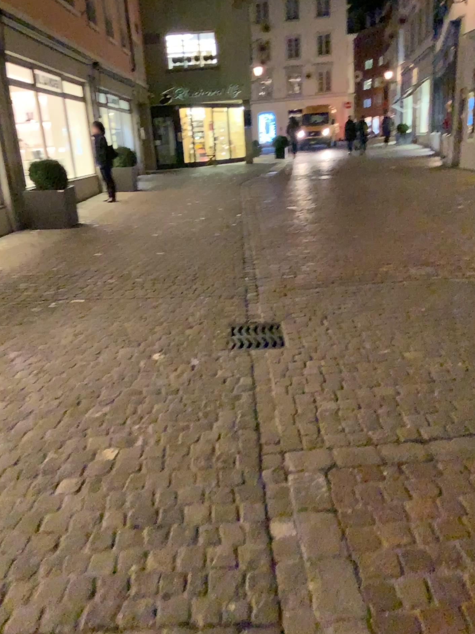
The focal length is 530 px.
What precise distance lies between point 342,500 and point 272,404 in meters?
0.80

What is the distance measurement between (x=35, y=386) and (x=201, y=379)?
939 millimetres

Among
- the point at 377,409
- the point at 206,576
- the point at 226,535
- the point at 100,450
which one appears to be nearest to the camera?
the point at 206,576

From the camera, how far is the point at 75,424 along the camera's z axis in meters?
2.61

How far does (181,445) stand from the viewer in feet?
7.92

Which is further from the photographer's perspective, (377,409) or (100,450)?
(377,409)

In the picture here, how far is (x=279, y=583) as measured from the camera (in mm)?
1666

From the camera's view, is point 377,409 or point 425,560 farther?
point 377,409

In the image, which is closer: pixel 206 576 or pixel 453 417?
pixel 206 576

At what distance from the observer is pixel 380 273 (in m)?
4.92

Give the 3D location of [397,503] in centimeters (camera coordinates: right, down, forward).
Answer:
(59, 69, 198)

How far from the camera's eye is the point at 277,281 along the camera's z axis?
490 cm

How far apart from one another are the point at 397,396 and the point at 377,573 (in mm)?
1205

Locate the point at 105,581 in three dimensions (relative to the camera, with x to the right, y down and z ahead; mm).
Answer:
(-414, 829, 1687)

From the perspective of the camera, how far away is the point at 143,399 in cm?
286

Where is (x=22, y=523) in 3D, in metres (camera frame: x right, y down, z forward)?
(-0.78, 0.75, 1.96)

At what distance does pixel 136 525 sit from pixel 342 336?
6.77 ft

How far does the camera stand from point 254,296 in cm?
453

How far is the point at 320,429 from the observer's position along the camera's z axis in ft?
8.20

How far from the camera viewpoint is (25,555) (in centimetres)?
180

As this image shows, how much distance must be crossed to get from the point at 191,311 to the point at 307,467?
2224 millimetres

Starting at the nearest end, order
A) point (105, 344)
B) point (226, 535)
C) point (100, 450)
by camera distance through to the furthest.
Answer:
point (226, 535) → point (100, 450) → point (105, 344)

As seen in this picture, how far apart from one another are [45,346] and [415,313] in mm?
2618
